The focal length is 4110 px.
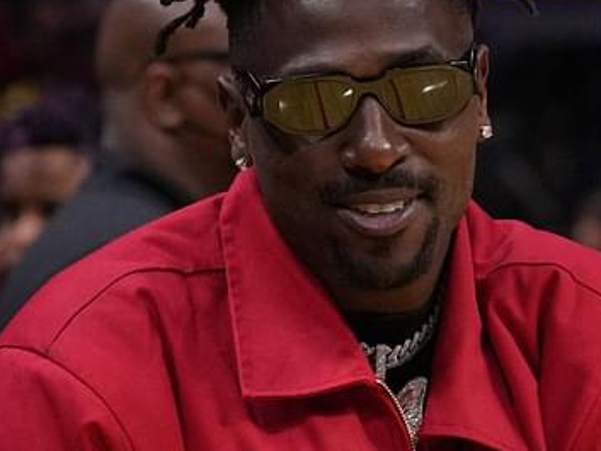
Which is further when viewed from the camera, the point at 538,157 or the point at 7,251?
the point at 538,157

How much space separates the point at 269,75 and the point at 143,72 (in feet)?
8.03

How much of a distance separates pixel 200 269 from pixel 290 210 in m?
0.13

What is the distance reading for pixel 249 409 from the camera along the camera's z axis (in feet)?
14.5

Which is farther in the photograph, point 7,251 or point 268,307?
point 7,251

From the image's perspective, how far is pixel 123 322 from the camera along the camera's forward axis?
14.5ft

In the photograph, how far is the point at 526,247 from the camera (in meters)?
4.82

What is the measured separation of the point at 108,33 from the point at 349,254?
2802mm

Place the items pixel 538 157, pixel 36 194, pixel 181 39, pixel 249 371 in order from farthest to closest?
1. pixel 538 157
2. pixel 36 194
3. pixel 181 39
4. pixel 249 371

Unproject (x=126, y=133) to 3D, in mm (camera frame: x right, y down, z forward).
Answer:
(-294, -156, 6972)

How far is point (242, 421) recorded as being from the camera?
4.39m

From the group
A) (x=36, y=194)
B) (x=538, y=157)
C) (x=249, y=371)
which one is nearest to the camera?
(x=249, y=371)

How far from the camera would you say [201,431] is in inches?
172

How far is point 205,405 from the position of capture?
4403 millimetres

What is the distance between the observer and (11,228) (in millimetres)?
8097

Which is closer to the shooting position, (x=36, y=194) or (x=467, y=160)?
(x=467, y=160)

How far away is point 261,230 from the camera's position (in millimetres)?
4643

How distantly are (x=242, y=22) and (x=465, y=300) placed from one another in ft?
1.32

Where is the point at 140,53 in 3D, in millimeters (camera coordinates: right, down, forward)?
(-273, -294, 7029)

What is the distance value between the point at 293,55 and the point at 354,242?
0.70 feet

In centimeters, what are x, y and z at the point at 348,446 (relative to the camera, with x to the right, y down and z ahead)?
(5, 24, 441)

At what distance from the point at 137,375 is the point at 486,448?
399 millimetres

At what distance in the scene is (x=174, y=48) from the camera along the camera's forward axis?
683 centimetres
